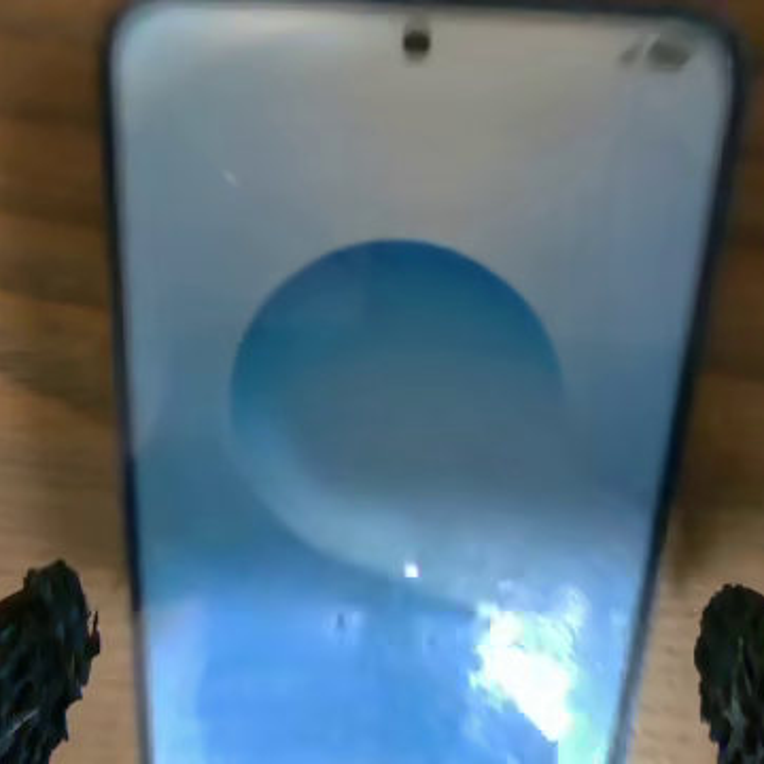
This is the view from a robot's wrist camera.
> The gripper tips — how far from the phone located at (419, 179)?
About 6.1cm
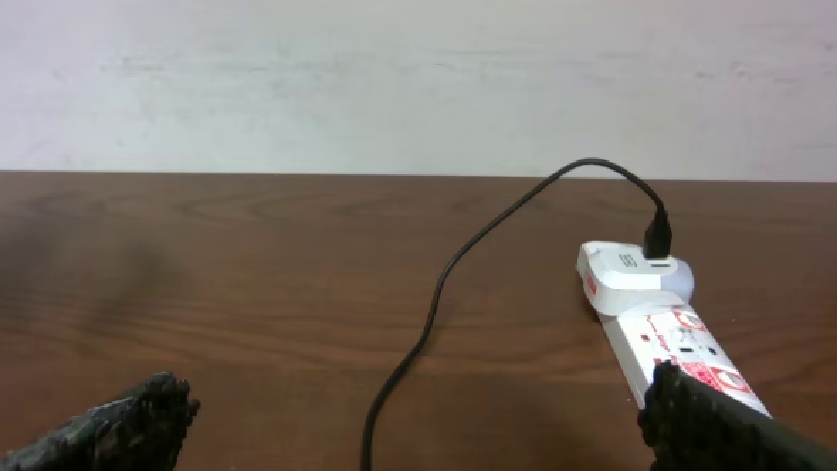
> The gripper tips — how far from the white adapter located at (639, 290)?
About 27.8cm
